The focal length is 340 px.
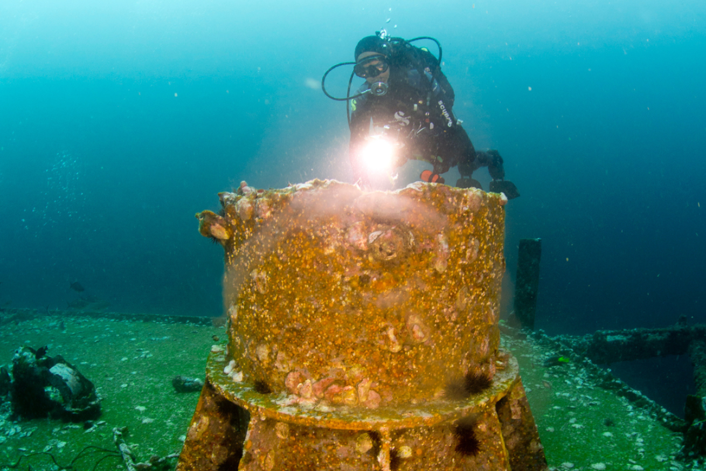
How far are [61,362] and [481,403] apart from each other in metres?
5.07

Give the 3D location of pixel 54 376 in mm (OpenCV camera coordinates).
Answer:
(-3380, 1600, 3836)

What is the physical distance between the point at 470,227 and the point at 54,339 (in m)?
9.11

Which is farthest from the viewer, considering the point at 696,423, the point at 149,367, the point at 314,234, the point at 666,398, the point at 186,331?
the point at 666,398

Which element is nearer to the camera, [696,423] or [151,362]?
[696,423]

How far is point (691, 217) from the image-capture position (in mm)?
77188

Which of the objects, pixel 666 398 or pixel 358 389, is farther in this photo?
pixel 666 398

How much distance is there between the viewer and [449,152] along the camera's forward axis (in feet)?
18.0

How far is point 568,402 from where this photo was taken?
3.97m

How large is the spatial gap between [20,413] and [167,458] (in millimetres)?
2350

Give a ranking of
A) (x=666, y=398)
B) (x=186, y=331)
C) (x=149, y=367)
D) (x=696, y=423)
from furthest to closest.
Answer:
(x=666, y=398), (x=186, y=331), (x=149, y=367), (x=696, y=423)

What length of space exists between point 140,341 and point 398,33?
231 ft

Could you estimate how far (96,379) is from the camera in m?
4.79

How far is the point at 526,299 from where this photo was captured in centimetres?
608

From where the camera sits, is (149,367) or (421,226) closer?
(421,226)

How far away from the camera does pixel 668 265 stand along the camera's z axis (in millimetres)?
76312

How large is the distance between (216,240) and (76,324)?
8890 millimetres

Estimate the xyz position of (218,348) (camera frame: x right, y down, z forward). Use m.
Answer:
(-0.88, 0.74, 2.22)

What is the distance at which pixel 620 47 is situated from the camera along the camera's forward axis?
72.7 m

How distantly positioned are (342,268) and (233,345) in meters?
0.92

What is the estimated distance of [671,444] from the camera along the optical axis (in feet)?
9.98

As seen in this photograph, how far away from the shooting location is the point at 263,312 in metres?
1.60

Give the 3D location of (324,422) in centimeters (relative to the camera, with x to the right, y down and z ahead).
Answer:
(-12, 76, 137)
